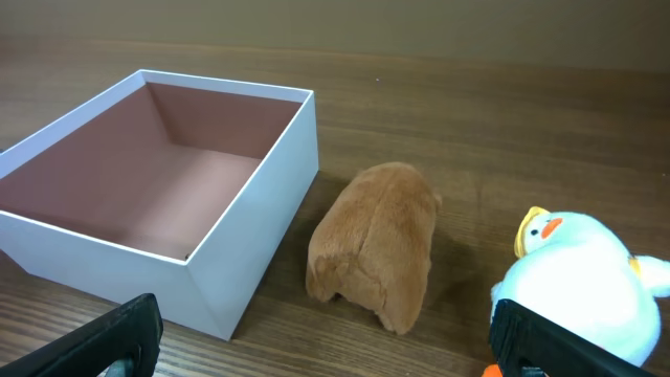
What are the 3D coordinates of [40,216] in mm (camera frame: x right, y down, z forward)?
(-237, 24, 273)

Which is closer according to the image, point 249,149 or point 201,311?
point 201,311

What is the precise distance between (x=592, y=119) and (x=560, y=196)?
16.9 cm

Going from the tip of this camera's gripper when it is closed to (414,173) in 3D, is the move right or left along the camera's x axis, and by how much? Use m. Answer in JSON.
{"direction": "right", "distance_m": 0.054}

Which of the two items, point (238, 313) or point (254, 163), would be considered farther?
point (254, 163)

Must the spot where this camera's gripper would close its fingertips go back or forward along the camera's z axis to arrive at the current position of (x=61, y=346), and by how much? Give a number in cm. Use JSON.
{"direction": "back", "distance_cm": 3.1}

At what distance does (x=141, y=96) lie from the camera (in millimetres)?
342

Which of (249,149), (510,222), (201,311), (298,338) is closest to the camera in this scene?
(201,311)

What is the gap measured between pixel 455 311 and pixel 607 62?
51.3 centimetres

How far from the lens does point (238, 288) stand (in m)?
0.23

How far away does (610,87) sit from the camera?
0.48 meters

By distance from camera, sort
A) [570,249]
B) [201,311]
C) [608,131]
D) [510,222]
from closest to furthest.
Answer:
[570,249] → [201,311] → [510,222] → [608,131]

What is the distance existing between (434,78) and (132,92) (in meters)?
0.40

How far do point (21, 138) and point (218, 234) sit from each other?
41.3cm

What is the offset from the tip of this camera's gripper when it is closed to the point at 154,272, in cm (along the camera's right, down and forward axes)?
(-9.7, 1.2, 9.0)

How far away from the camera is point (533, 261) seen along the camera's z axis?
0.18 m

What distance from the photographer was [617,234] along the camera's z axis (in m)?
0.29

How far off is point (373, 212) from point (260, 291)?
0.12m

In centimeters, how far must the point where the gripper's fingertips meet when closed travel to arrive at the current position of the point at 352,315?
16.0

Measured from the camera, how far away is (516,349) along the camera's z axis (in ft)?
0.27

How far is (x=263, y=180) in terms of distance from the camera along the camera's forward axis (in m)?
0.23

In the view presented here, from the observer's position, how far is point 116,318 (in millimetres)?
76

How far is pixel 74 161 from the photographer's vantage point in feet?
0.95

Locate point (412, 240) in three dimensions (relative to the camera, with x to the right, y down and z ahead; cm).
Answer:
(4.8, 3.1, 20.1)

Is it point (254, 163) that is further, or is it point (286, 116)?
point (254, 163)

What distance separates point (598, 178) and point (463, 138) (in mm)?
138

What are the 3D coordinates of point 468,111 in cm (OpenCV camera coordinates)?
(17.8, -9.8, 44.0)
